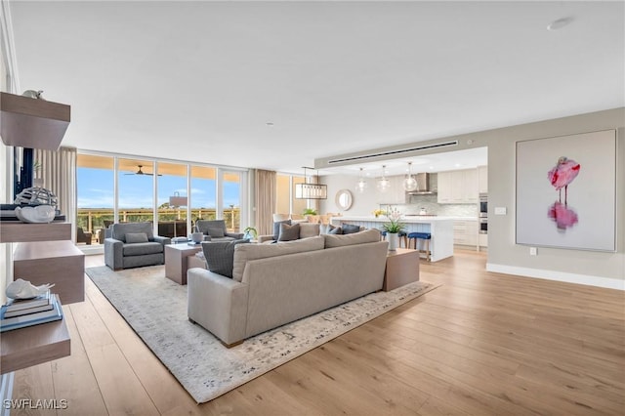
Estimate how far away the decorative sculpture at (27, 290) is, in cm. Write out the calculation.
Edge pixels: (6, 286), (53, 286)
Actual size ≈ 20.9 cm
Size in pixels = 53 - 6 = 47 px
Focal length ≈ 290 px
Distance from the camera = focal length * actual size / size in pixels = 290 * 20.9 / 47 = 129.0 cm
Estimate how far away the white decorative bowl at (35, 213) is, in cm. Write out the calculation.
Edge pixels: (15, 215), (55, 213)
Actual size ≈ 14.4 cm
Size in pixels = sqrt((55 - 15)^2 + (215 - 213)^2) = 40 px
Distance from the camera = focal length * actual size / size in pixels = 290 * 14.4 / 40 = 104.4 cm
